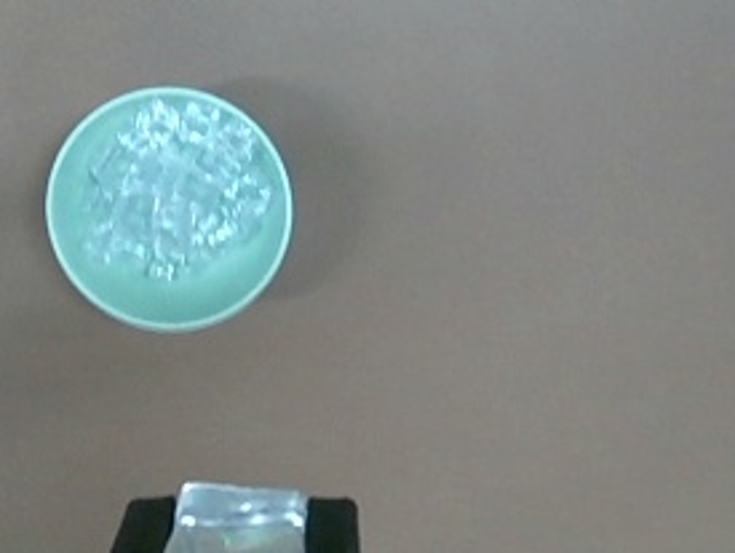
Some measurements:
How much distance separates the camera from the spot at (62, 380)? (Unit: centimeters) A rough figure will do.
63 centimeters
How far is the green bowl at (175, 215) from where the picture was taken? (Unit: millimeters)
583 millimeters
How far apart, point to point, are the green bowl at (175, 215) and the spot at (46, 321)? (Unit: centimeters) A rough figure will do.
11 centimeters
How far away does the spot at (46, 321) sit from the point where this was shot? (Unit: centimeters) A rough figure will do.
62 centimeters
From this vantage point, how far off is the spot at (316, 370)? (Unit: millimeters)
641 millimeters
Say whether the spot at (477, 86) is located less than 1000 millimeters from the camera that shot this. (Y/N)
Y
